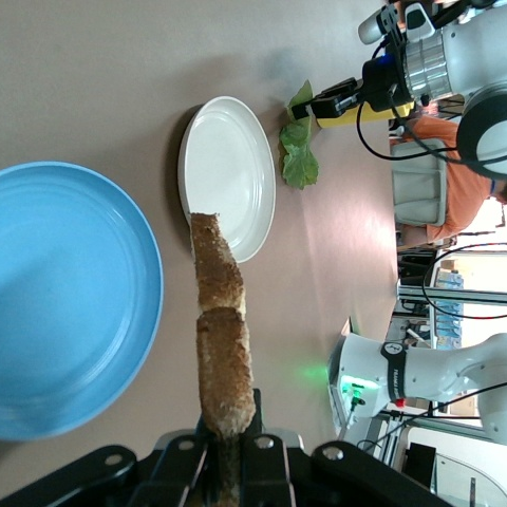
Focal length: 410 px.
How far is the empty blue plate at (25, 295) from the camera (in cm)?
29.5
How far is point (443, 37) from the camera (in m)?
0.512
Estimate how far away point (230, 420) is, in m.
0.120
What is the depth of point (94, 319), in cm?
34.7
